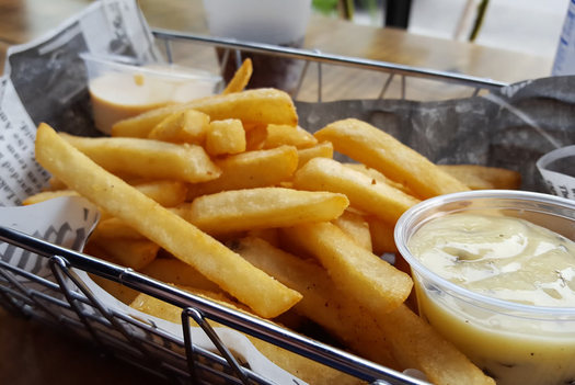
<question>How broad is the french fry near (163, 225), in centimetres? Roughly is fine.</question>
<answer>1 centimetre.</answer>
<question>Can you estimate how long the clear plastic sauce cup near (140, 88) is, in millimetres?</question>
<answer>60 millimetres.</answer>
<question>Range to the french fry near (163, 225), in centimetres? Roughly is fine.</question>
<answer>27 centimetres.</answer>
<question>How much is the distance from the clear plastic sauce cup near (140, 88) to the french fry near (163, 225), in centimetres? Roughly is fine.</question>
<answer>13 centimetres.</answer>
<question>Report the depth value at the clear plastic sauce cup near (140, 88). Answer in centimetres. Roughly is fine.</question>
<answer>39 centimetres.</answer>
